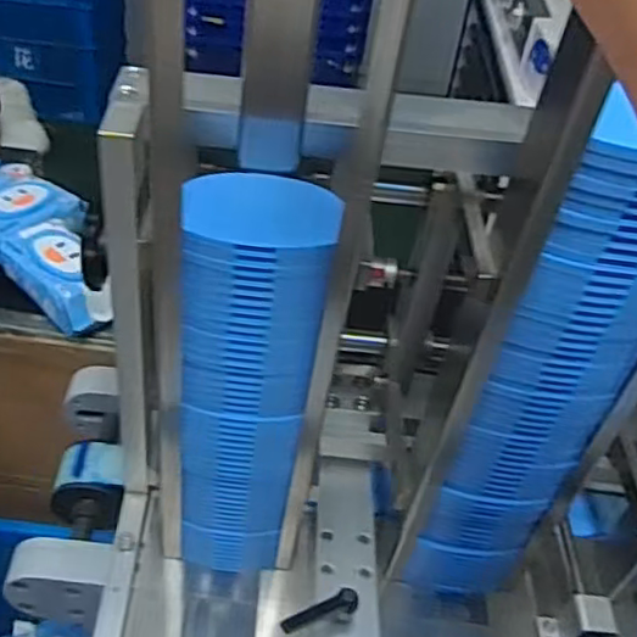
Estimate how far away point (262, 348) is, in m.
0.520
